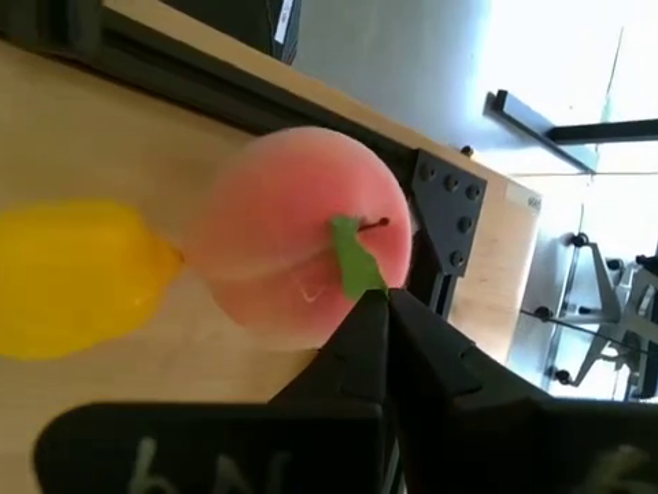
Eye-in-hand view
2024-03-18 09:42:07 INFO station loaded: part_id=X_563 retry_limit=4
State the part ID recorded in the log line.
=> The part ID in the log line is X_563.
Say how far the yellow lemon near <47, 280> is from the spot at <643, 95>. Answer in metres. A rough figure will do.
=> 2.50
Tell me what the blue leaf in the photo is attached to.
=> The leaf is green, on a pink peach-like fruit.
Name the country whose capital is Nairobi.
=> Kenya
Give me the depth of the yellow lemon near <47, 280>. Answer in metres. A rough figure will do.
=> 0.13
Estimate, in the real 3D scene, the distance from the spot at <39, 362> to the spot at <609, 91>. Answer in metres. A rough figure will do.
=> 2.17
So which is further, the spot at <462, 233> or the spot at <554, 243>?
=> spot at <554, 243>
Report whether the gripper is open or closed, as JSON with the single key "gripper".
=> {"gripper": "closed"}
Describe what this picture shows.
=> A black gripper reaches toward a pink peach-like fruit with a green leaf, next to a yellow lemon on a wooden table, with a shiny grey floor and chair legs in the background.
